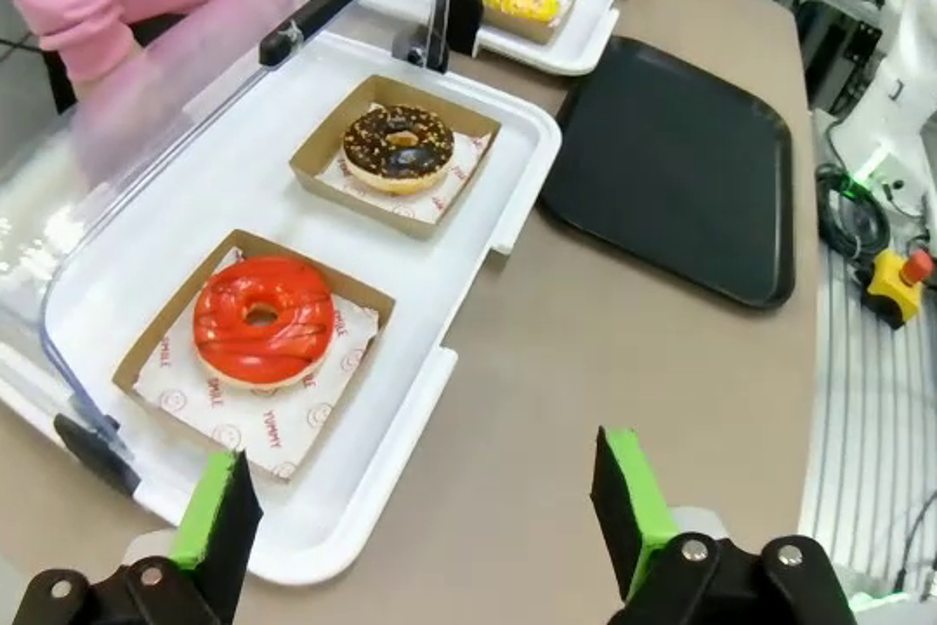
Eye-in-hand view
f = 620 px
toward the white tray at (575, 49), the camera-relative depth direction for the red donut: farther
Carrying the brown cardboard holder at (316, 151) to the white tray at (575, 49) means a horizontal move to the right in the frame.
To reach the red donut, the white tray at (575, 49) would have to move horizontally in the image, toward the left.
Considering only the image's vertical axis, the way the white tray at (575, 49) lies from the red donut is up.
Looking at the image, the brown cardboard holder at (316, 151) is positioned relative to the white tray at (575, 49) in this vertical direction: down.
